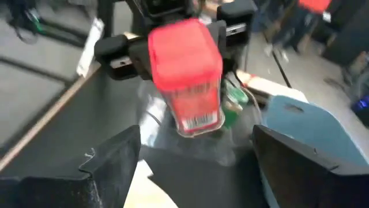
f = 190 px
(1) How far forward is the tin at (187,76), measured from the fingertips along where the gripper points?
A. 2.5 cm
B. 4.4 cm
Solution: A
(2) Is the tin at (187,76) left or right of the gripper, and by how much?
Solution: Left by 0.8 cm
